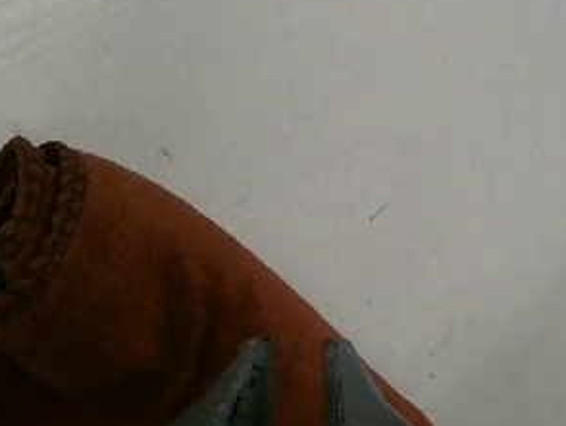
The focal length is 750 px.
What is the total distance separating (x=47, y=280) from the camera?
0.568ft

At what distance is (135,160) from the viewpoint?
217 millimetres

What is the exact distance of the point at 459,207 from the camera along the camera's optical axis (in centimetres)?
28.7

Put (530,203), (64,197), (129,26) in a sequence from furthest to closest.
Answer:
(530,203) → (129,26) → (64,197)

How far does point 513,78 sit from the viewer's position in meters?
0.305

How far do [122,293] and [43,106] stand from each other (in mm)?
57

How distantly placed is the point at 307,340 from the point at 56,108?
9.1 centimetres

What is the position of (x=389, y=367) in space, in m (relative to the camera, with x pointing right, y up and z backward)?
(0.039, -0.055, -0.267)

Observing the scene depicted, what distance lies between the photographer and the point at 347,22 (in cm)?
25.8

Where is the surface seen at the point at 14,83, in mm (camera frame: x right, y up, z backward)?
(-69, 33, -199)

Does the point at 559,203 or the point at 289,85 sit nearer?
the point at 289,85

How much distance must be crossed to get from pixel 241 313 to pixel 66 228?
0.049 metres

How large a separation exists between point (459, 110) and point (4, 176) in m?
0.172

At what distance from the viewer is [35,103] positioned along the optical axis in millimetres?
202

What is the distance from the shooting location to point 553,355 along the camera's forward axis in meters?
0.318

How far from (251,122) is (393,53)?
6.6 cm

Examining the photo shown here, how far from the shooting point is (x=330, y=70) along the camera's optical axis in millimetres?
254

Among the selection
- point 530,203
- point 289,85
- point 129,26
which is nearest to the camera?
point 129,26

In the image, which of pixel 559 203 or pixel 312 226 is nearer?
pixel 312 226

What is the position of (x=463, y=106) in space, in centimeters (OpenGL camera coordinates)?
(7.0, 4.1, -28.9)

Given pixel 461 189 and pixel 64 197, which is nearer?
pixel 64 197

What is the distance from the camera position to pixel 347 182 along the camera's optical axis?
0.844ft

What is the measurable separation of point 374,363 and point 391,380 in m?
0.011
